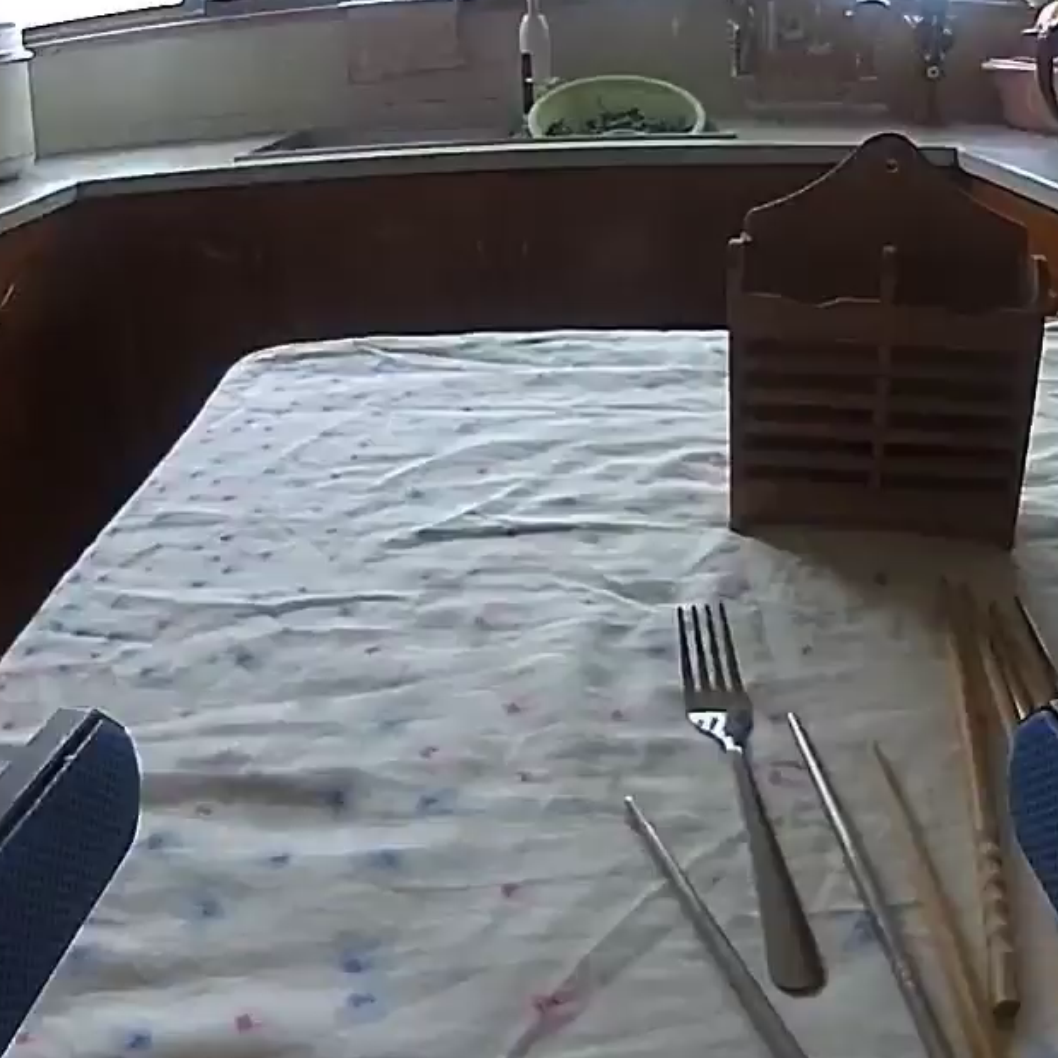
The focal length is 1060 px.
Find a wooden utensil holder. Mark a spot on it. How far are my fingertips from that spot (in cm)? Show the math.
Where the fingertips would meet: at (563, 681), depth ~ 13.1 cm
Wooden utensil holder: at (887, 306), depth ~ 45.5 cm
Ahead = object depth - fingertip depth = 45.5 - 13.1 = 32.4 cm
Right of the fingertips ~ 14.4 cm
Down from the fingertips ~ -7.9 cm
Straight-line distance = sqrt(ahead**2 + right**2 + down**2) = sqrt(32.4**2 + 14.4**2 + (-7.9)**2) = 36.3 cm
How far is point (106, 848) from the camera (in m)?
0.09
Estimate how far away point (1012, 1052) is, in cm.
21.7
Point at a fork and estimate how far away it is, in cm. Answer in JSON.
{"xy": [717, 706], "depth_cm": 37.4}
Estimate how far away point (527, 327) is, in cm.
167.2
